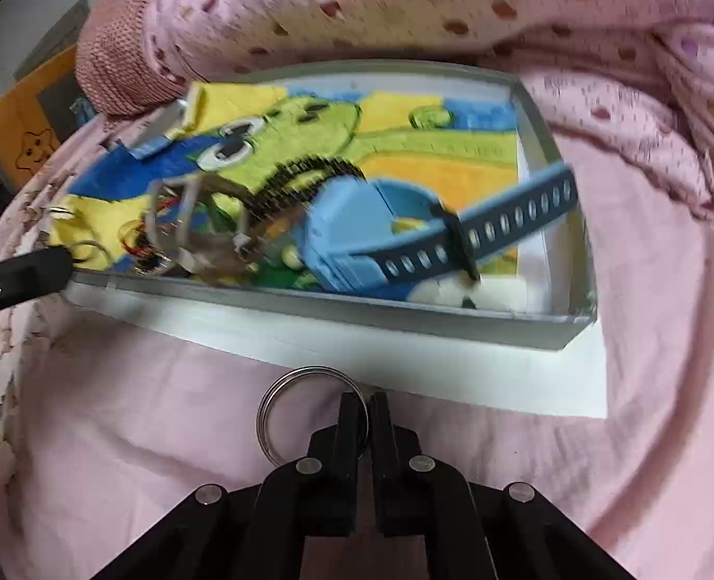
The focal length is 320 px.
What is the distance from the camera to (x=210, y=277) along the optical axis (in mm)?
129

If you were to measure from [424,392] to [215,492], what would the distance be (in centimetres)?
8.8

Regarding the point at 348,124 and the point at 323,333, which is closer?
the point at 323,333

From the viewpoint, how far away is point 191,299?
0.160 m

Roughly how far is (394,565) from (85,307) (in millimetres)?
247

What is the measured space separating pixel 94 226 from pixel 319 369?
0.238m

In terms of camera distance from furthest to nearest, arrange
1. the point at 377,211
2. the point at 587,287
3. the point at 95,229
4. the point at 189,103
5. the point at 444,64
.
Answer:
the point at 189,103 → the point at 444,64 → the point at 95,229 → the point at 377,211 → the point at 587,287

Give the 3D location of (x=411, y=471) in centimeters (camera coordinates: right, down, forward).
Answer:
(1.4, 4.6, 7.2)

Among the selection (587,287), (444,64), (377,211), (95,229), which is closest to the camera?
(587,287)

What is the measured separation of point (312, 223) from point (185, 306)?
9.2cm

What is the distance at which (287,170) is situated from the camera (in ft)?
0.690

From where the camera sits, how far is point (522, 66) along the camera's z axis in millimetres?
220

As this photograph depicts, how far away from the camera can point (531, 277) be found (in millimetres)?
147

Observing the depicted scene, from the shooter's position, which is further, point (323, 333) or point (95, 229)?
point (95, 229)

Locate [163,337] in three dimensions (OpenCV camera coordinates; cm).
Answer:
(-10.6, 2.3, 15.1)

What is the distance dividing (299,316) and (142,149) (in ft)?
0.844

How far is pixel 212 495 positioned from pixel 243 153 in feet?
0.803

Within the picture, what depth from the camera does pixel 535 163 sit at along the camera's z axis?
0.181 meters

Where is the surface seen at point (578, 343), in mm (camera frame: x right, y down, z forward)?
(103, 22, 123)

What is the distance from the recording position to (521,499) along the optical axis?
5.7 cm

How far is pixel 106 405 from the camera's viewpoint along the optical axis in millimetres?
128

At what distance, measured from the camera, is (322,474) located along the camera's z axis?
0.071 meters

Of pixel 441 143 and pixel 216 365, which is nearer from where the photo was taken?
pixel 216 365
